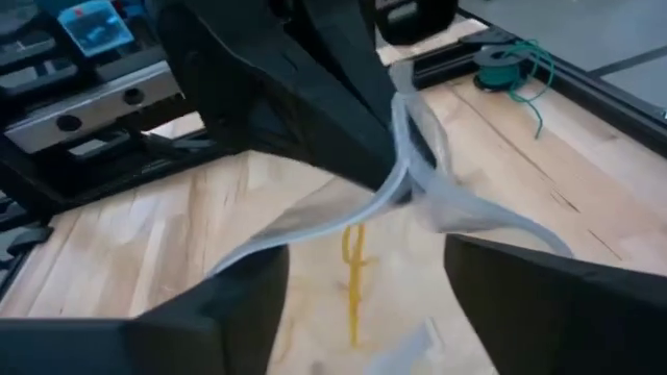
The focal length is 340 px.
<question>distance camera the spot at pixel [528, 65]
Answer in cm.</question>
<answer>44.1 centimeters</answer>
<question>does the spot at pixel [564, 286] sit closer to the lens than the spot at pixel [359, 180] does</question>
<answer>Yes</answer>
<question>Judging from the image, how far is the spot at pixel [89, 193] from the spot at pixel [311, 299]? Answer in cm.</question>
<answer>21.2 centimeters</answer>
<question>How far from the camera would you say the spot at pixel [89, 193] is? Answer in cm.</question>
<answer>12.3 centimeters</answer>
